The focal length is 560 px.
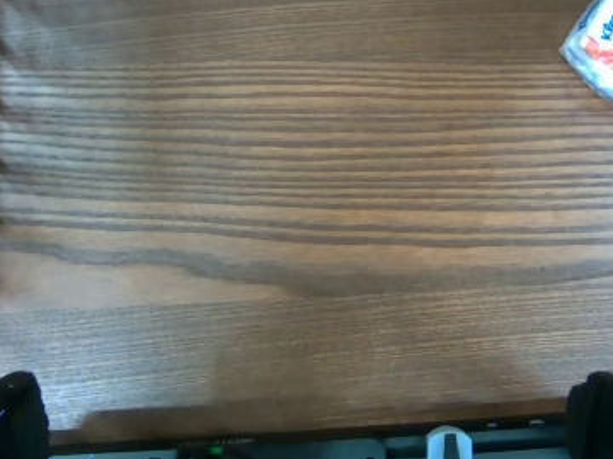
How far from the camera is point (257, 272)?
0.35 m

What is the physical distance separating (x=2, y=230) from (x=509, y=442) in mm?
344

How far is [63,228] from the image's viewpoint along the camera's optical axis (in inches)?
13.72

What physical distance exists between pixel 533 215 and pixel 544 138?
0.05 metres

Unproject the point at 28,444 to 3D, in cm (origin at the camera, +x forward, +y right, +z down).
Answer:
(9.2, -4.6, 3.5)

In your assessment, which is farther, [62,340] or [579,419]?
[62,340]

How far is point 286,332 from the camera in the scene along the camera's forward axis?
1.158ft

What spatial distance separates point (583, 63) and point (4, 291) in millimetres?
387

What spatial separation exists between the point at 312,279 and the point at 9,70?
232 mm

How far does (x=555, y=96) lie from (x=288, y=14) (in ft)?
0.59

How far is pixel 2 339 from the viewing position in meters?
0.35

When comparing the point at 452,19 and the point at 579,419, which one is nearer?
the point at 579,419

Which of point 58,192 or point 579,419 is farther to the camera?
point 58,192

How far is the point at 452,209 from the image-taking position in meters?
0.35

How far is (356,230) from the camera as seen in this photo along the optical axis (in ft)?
1.15

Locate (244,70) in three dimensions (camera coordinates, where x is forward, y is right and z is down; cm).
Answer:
(34.7, -3.9, -10.1)

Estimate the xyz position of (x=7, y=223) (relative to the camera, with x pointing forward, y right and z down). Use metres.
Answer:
(0.348, -0.187, -0.004)

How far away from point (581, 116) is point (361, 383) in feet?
0.73

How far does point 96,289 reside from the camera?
0.35m

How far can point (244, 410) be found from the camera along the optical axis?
35.4 centimetres

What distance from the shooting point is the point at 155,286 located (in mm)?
351
